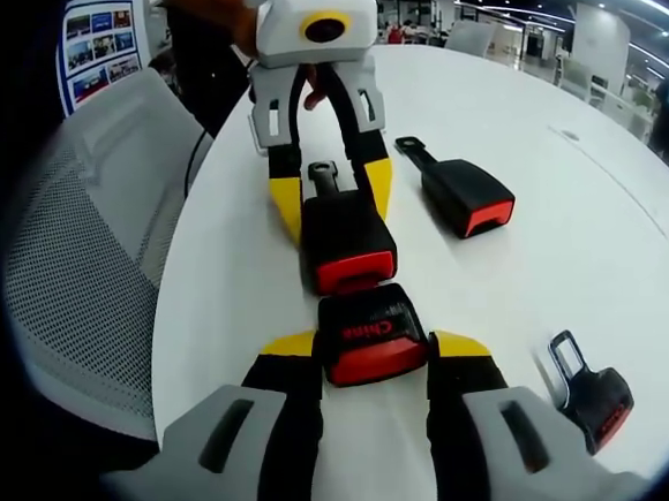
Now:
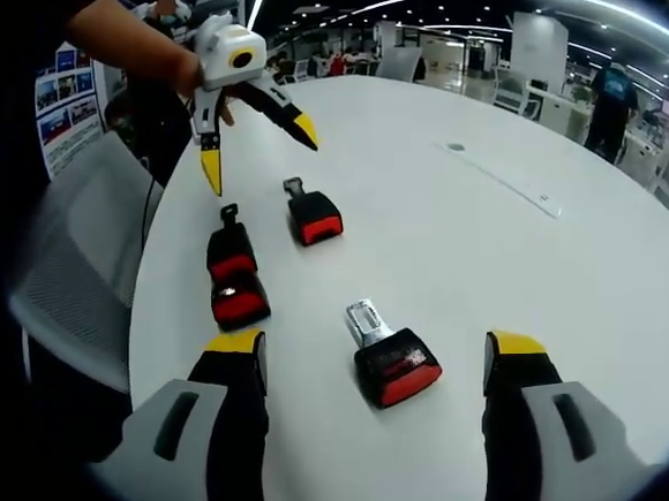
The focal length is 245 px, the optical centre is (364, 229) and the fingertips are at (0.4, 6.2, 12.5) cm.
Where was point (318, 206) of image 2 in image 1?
[484, 186]
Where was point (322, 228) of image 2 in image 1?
[491, 216]
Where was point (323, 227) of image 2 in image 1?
[493, 214]
